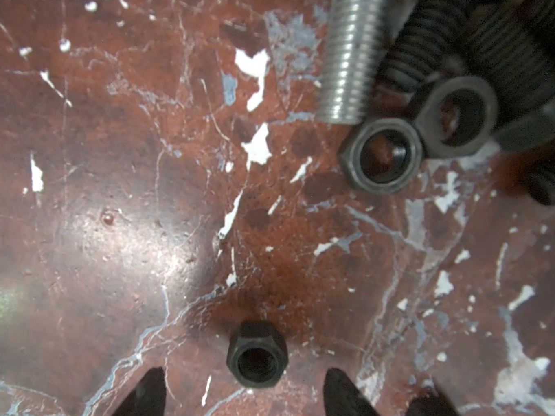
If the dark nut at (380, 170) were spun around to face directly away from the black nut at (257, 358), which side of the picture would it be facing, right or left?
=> right
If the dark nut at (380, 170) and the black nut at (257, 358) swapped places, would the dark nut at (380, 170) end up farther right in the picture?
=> no
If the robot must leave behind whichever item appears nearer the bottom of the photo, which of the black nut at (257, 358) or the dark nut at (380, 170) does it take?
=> the dark nut
